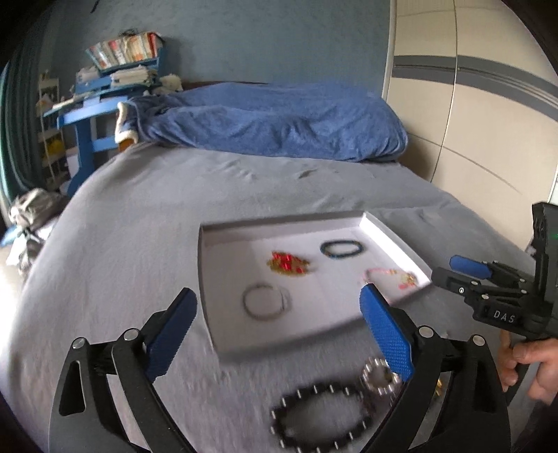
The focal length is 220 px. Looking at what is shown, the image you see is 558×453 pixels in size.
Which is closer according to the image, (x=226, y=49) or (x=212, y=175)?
(x=212, y=175)

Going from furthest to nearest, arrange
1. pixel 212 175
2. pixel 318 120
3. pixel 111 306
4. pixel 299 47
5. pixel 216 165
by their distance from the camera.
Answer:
pixel 299 47 → pixel 318 120 → pixel 216 165 → pixel 212 175 → pixel 111 306

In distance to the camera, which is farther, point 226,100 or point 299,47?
point 299,47

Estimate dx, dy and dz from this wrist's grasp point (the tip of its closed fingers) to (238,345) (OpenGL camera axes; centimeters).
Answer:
(-3.9, -7.6, -5.3)

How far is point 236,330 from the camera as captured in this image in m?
0.197

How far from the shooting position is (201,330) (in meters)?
0.191

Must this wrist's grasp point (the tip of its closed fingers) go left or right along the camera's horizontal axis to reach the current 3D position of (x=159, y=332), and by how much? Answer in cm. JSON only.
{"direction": "left", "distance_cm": 4.6}

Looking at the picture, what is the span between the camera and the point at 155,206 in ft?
1.255

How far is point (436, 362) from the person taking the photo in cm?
4.6

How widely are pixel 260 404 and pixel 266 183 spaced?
0.463m

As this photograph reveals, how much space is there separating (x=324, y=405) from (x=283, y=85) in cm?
136.1

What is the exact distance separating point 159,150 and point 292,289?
30.30 inches

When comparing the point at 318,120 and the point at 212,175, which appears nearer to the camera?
the point at 212,175

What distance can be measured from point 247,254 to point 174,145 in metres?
0.726

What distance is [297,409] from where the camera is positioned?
13.4cm

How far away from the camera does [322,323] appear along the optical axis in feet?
0.702

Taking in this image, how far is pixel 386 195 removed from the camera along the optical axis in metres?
0.578

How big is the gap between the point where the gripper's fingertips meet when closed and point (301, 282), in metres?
0.139

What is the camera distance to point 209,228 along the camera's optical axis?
0.291m

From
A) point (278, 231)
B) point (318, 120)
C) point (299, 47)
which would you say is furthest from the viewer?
point (299, 47)

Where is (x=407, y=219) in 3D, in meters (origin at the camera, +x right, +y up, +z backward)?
(0.314, 0.026, -0.457)

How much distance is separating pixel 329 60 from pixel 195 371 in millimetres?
2002

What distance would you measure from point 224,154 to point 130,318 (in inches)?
28.04

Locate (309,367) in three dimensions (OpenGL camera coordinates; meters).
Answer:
(0.029, -0.128, -0.171)

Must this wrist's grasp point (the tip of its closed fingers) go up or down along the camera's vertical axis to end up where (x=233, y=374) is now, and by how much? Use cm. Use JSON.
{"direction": "down", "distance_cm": 9.4}

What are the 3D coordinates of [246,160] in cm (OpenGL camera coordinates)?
(-11.6, 24.6, -72.6)

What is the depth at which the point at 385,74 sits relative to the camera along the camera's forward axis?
1.440m
